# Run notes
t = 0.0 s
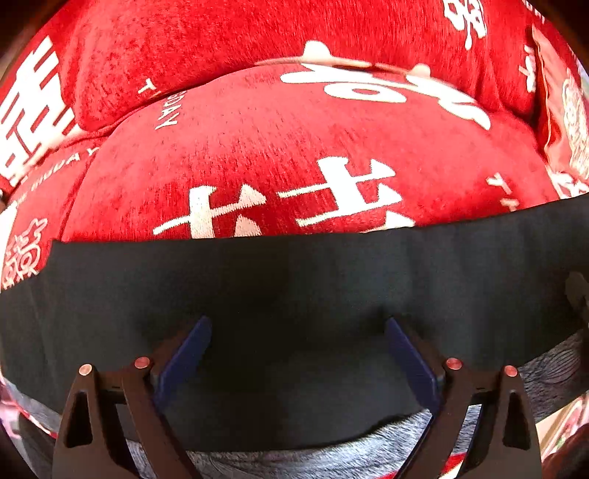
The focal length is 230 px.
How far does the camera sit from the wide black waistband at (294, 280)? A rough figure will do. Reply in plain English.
0.12 metres, roughly.

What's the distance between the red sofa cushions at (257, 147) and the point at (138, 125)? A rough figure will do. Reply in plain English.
Just about 0.22 metres.

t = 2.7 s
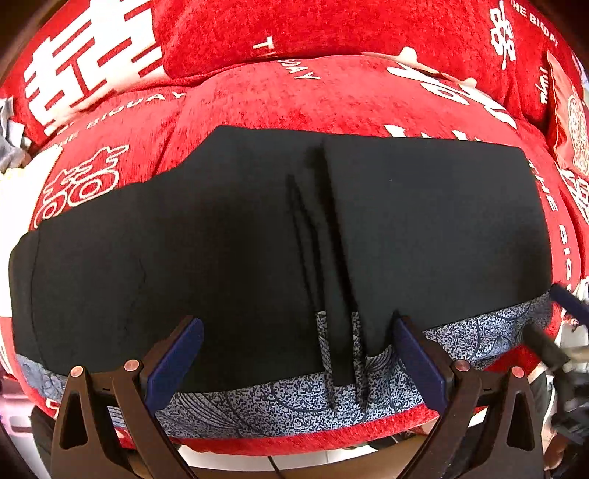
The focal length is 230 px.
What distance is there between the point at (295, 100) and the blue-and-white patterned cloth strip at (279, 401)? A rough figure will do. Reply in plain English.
It comes to 0.27 metres.

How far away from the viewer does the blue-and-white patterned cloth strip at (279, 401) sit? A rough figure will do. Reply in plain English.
It's roughly 0.10 metres from the lens.

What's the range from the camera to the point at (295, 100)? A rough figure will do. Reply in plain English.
About 0.21 metres.

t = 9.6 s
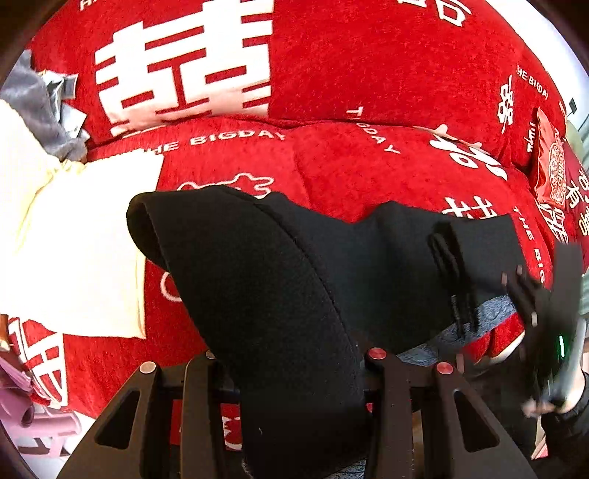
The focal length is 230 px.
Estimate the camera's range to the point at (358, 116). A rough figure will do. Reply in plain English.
Around 0.42 metres.

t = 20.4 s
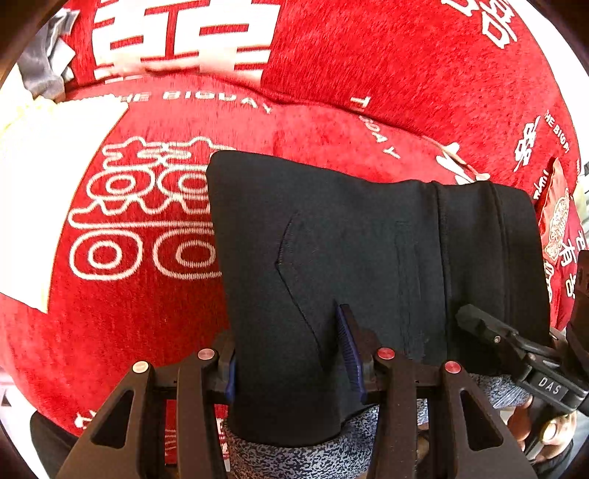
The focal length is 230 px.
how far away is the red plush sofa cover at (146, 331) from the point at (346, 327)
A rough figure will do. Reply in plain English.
The distance is about 0.15 metres.

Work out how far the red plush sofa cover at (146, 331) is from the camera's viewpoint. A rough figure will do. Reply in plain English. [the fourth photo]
Close to 0.14 metres.

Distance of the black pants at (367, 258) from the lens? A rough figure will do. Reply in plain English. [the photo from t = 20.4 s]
It's 0.14 metres away.

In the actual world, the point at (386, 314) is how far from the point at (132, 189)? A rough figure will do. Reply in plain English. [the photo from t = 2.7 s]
approx 0.19 metres

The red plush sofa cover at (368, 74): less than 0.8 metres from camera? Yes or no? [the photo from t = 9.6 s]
Yes

